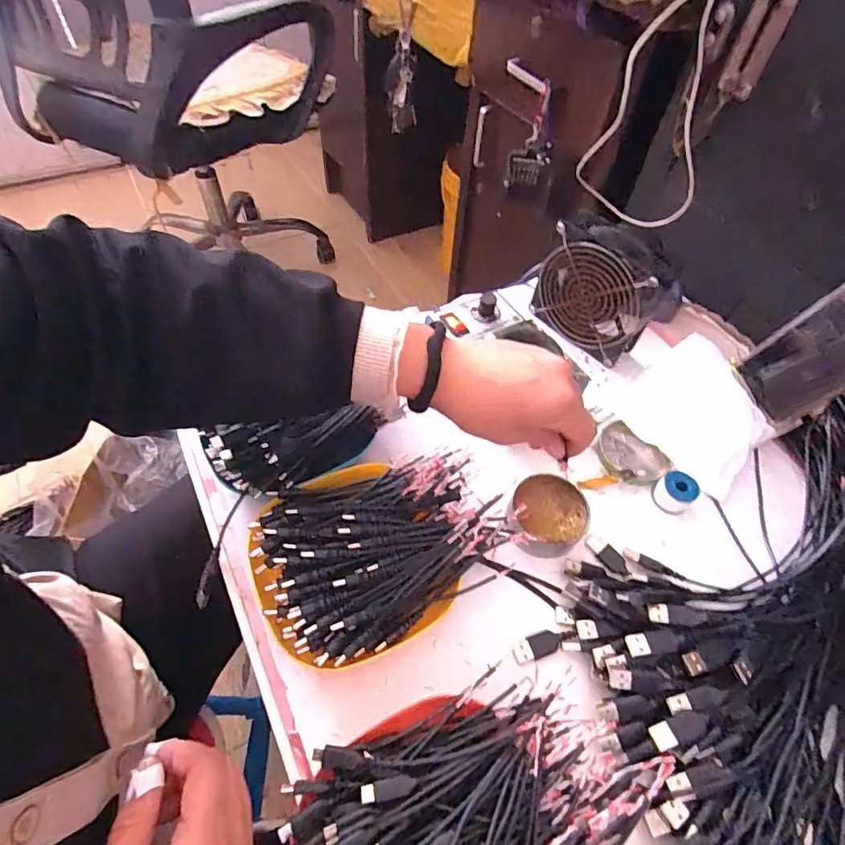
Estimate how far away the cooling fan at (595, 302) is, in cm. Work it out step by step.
Endpoints: (541, 263), (642, 332)
Physical size ≈ 12.7 cm
Size in the image = √((642 - 541)² + (332 - 263)²) = 122 px
Focal length ≈ 480 px
Distance from the camera = focal length · physical size / size in the image = 480 · 12.7 / 122 = 50.0 cm
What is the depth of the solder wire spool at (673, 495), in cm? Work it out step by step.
Endpoints: (658, 508), (691, 477)
Physical size ≈ 4.0 cm
Size in the image = √((691 - 658)² + (508 - 477)²) = 45 px
Distance from the camera = focal length · physical size / size in the image = 480 · 4.0 / 45 = 42.7 cm
